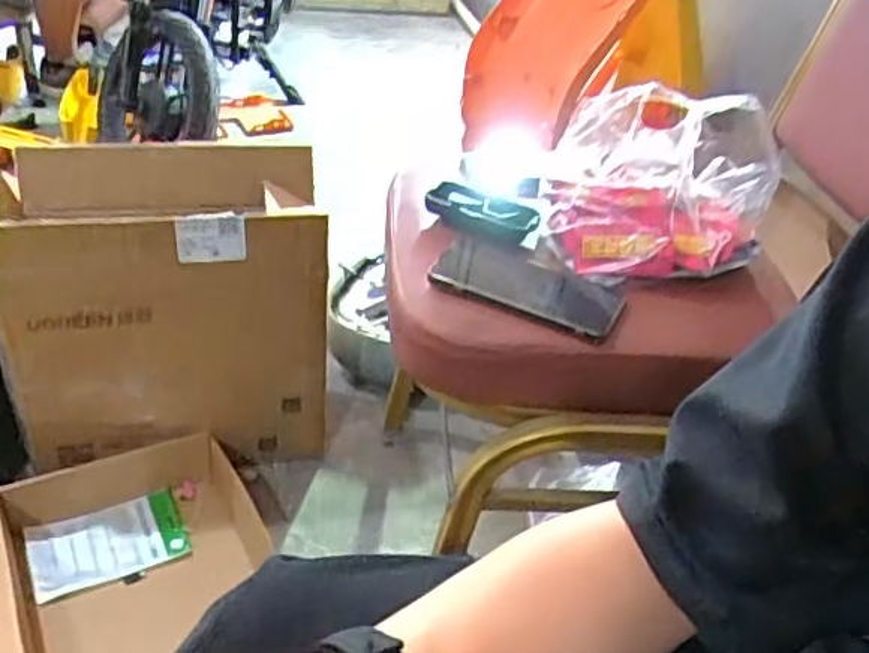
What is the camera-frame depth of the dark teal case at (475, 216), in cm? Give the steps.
Edge pixels: (425, 195), (535, 230)
Actual size across the view ≈ 11.4 cm
Size in the image = √((535 − 425)² + (230 − 195)²) = 115 px
Focal length ≈ 840 px
Distance = focal length × actual size / size in the image = 840 × 11.4 / 115 = 83.3 cm
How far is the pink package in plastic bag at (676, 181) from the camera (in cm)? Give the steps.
Edge pixels: (545, 179), (780, 179)
Actual size across the view ≈ 22.1 cm
Size in the image = 780 − 545 = 235 px
Distance = focal length × actual size / size in the image = 840 × 22.1 / 235 = 79.0 cm
